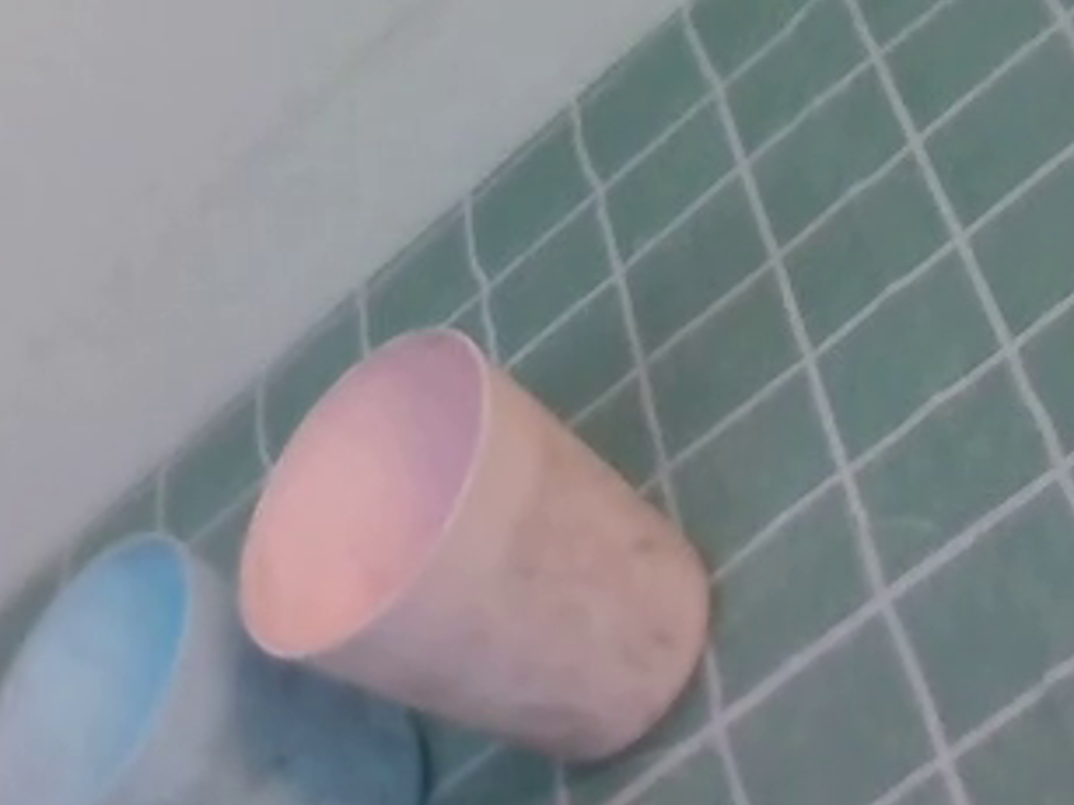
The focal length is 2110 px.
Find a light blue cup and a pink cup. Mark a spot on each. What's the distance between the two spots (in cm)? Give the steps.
Light blue cup: at (176, 729), depth ≈ 45.1 cm
Pink cup: at (467, 551), depth ≈ 41.5 cm
Gap in the image plane ≈ 7.9 cm
Depth gap = 45.1 - 41.5 = 3.6 cm
Distance = sqrt(gap in the image plane^2 + depth gap^2) = sqrt(7.9^2 + 3.6^2) = 8.7 cm
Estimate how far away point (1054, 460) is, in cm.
42.0
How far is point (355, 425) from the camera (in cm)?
48.4
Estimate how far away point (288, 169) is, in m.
0.632
